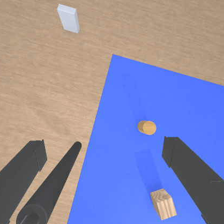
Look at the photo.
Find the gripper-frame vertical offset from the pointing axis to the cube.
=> Down 0.326 metres
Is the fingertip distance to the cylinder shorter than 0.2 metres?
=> No
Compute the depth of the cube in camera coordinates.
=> 0.364 metres
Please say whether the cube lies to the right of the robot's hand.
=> Yes
